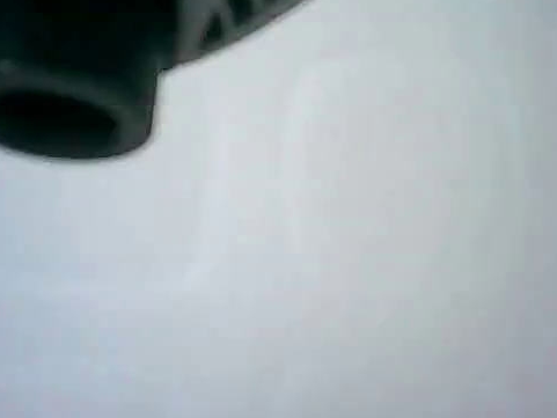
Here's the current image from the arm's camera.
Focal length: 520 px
the spot at (545,375) depth from viewpoint (mm):
262
the spot at (13,165) to the spot at (545,375) dist (mm):
288
direct distance the spot at (28,165)–the spot at (74,171) (mm):
22
the spot at (13,165) depth estimate (mm):
264
distance camera to the spot at (28,165) (mm):
263
depth reading for the spot at (74,171) (mm):
263
